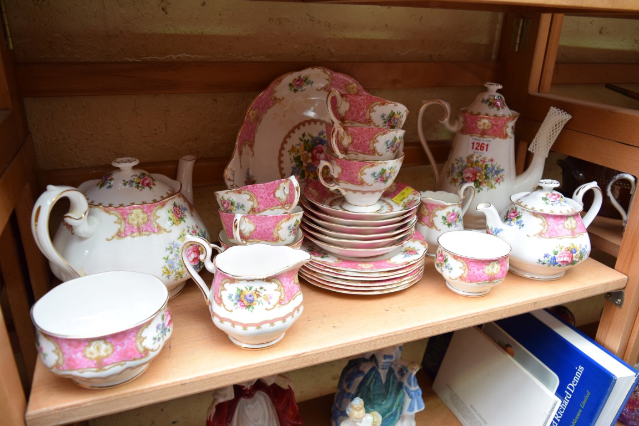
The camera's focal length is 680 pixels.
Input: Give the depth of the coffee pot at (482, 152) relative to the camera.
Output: around 94.5 cm
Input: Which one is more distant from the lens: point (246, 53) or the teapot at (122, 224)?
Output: point (246, 53)
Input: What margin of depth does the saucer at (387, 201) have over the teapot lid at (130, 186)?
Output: around 12.1 cm
